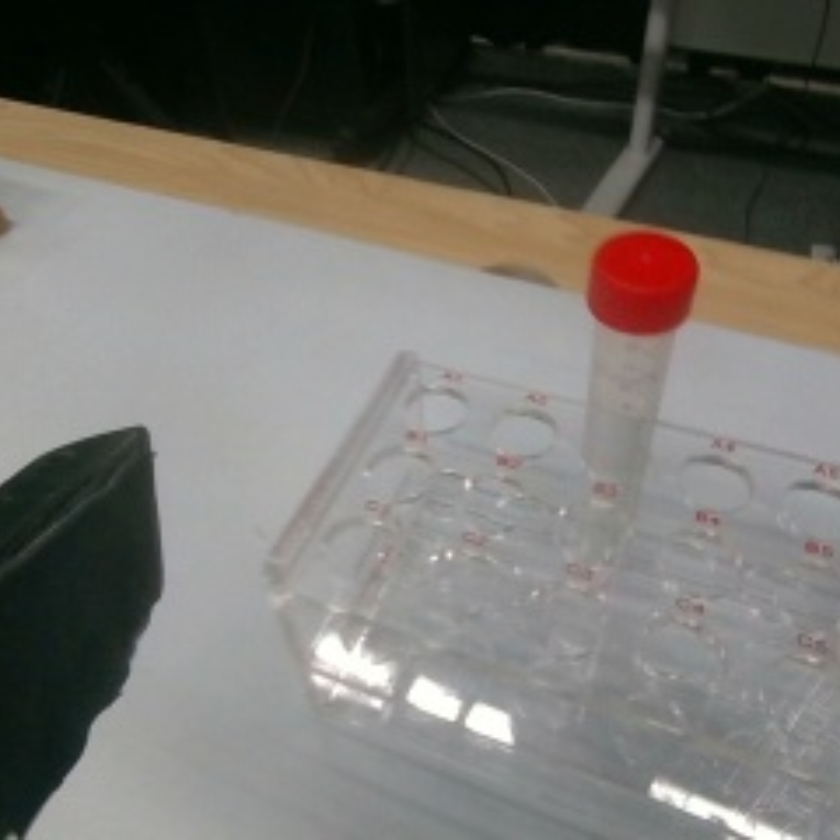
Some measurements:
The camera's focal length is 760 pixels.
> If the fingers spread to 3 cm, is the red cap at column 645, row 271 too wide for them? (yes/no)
No
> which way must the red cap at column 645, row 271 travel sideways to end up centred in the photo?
Left
